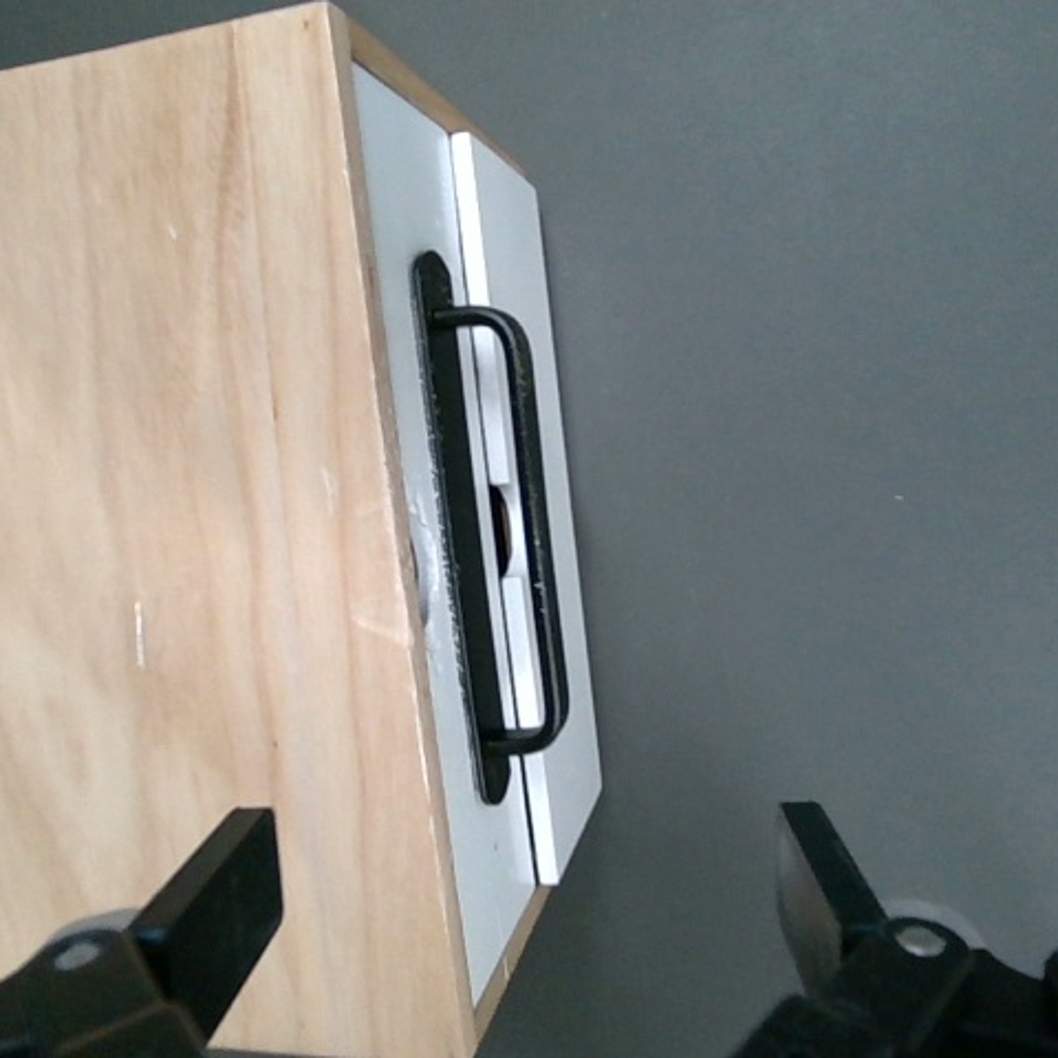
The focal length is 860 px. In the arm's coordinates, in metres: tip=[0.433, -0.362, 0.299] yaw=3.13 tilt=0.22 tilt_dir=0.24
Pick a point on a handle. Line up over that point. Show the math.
Handle: at (441, 318)
Going straight down, the gripper lands at: (686, 572)
Offset right in the image ≈ -0.068 m
Offset up in the image ≈ 0.119 m
Image right, in the arm's axes = (cos(yaw), sin(yaw)) = (cos(3.13), sin(3.13)) = (-1.000, 0.012)
Image up, in the arm's axes = (-sin(yaw), cos(yaw)) = (-0.012, -1.000)
Move = offset right × image right + offset up × image up = -0.068 × (-1.000, 0.012) + 0.119 × (-0.012, -1.000) = (0.067, -0.120) m
Target = tip + move = (0.433, -0.362) + (0.067, -0.120) = (0.500, -0.482) m
Distance to move = √(0.067² + (-0.120)²) = 0.137 m
Lined up to begin with (within 0.02 m)? 0.137 ≥ 0.02, so no
